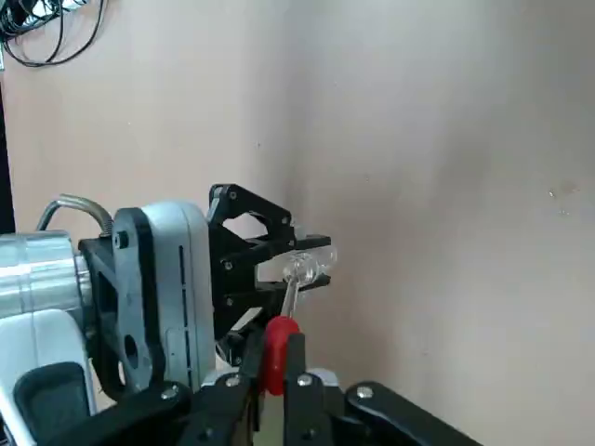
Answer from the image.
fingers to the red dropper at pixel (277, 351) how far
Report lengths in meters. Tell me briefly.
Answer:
Straight-line range from the fingertips to the red dropper at pixel (277, 351): 0.015 m.
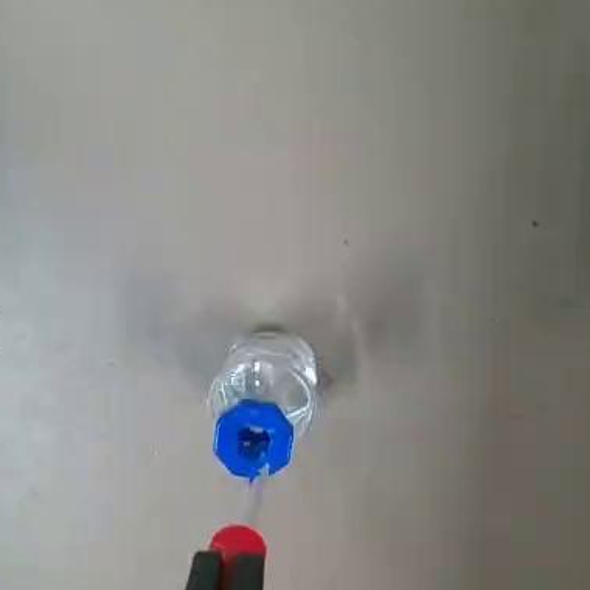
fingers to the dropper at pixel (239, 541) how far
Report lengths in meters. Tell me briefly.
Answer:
Straight-line range from the fingertips to the dropper at pixel (239, 541): 0.011 m.
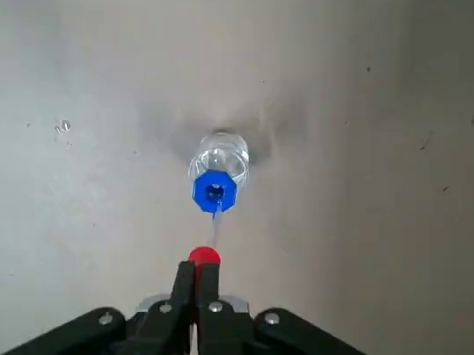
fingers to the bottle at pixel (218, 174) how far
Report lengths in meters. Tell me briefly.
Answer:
Straight-line range from the fingertips to the bottle at pixel (218, 174): 0.120 m.
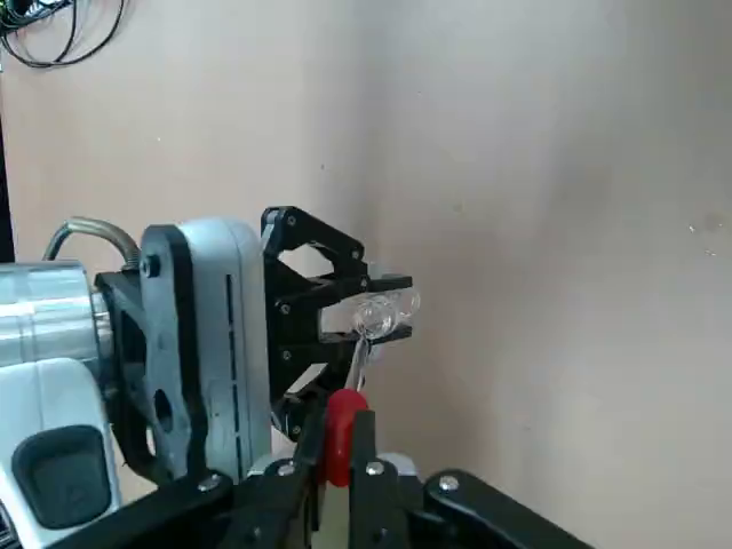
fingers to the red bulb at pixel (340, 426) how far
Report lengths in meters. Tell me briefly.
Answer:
Straight-line range from the fingertips to the red bulb at pixel (340, 426): 0.015 m.
